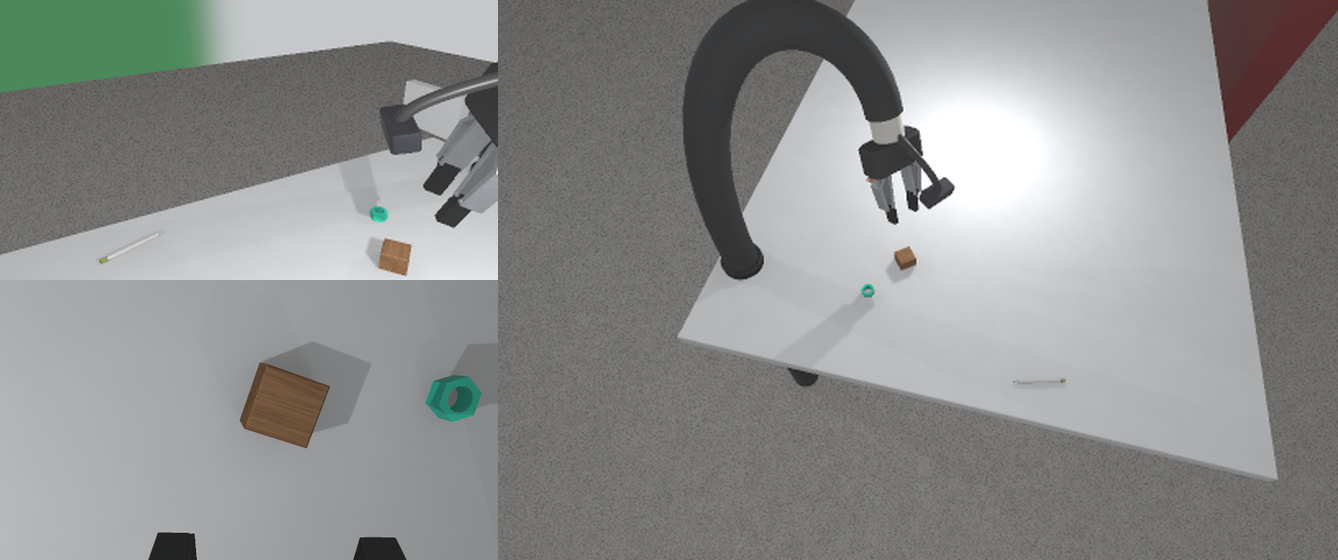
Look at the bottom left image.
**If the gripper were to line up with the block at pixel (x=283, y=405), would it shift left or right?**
Right

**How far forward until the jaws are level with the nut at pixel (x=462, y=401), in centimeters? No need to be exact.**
Roughly 13 centimeters

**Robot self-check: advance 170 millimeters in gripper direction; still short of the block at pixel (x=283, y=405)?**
No

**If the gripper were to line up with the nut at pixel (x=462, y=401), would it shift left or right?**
Right

